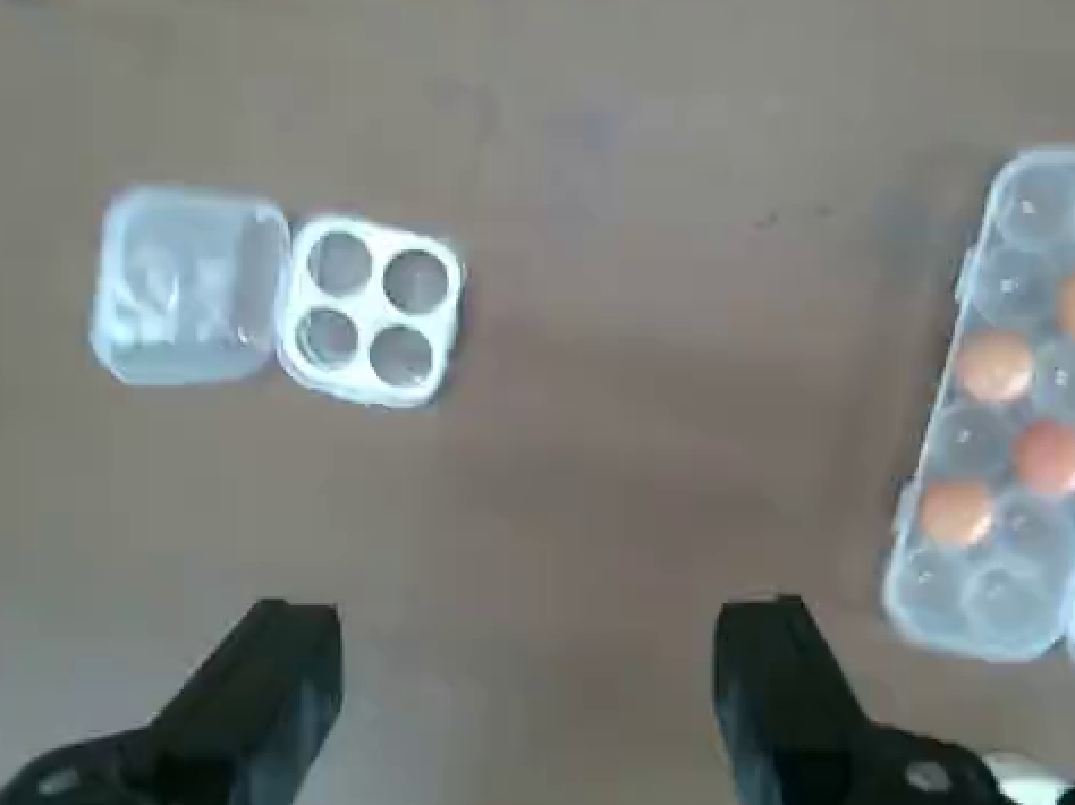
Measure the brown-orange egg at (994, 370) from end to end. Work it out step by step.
Actual span ≈ 4.2 cm
Edge pixels: (994, 329), (994, 402)
Apparent span = 402 − 329 = 73 px
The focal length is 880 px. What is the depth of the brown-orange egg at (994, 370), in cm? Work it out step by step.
Depth = focal length × actual span ÷ apparent span = 880 × 4.2 ÷ 73 = 50.6 cm
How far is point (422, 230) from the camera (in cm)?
54.7
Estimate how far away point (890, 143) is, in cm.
52.6
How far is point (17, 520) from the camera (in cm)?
59.0
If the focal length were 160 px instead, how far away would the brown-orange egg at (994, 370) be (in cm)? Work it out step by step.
Depth = focal length × actual span ÷ apparent span = 160 × 4.2 ÷ 73 = 9.2 cm
